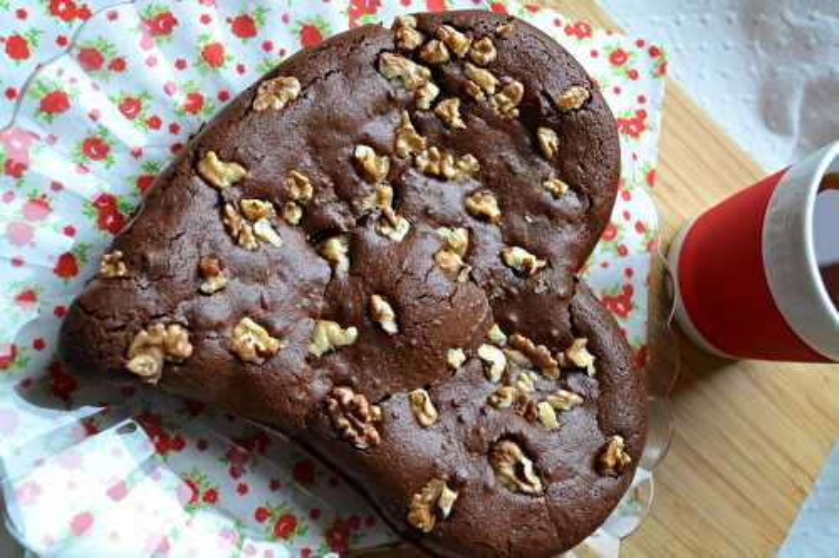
(1) Figure out the length of the walnut piece at (158, 351). Use m. No need to be exact.
Solution: 0.03 metres
(2) Check whether the width of the walnut half at (432, 505) is under 0.038 metres.
Solution: yes
